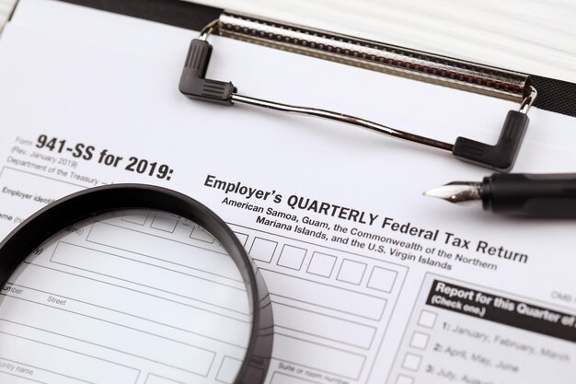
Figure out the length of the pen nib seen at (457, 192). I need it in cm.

About 1.6 cm.

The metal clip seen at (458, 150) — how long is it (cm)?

About 10.3 cm.

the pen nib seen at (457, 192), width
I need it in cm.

About 0.6 cm.

